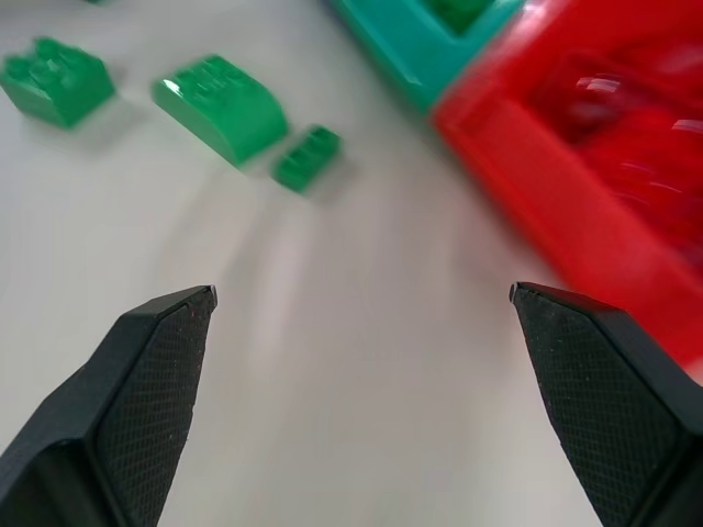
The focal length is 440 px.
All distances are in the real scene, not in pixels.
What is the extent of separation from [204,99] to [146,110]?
4.4cm

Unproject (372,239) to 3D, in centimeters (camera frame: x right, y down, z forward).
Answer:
(1.1, -0.9, 17.6)

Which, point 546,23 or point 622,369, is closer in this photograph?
point 622,369

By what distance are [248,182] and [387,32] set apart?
9.8 centimetres

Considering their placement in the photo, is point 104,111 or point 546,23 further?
point 104,111

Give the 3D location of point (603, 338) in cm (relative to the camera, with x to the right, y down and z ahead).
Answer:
(4.2, 1.3, 7.1)

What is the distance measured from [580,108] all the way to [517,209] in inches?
1.83

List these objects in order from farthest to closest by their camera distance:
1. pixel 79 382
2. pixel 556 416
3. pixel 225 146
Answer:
pixel 225 146, pixel 556 416, pixel 79 382

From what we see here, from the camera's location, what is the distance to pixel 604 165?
0.504 feet

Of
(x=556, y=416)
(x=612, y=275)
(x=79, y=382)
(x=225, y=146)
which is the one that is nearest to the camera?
(x=79, y=382)

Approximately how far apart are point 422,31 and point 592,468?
7.04 inches

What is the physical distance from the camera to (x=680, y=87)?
6.55 inches

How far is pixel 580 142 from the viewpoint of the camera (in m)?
0.166

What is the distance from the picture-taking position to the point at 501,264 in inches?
6.58

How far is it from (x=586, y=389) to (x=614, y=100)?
136 mm

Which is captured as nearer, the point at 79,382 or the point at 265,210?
the point at 79,382

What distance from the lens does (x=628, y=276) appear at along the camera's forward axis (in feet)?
0.456

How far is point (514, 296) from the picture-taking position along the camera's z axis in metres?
0.106

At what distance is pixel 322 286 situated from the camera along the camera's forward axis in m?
0.165

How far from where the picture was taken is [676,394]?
0.197ft

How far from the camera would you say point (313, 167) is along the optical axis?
190mm

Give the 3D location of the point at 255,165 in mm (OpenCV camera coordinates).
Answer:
(-41, -44, 198)

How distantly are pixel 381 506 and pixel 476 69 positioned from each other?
0.155 m
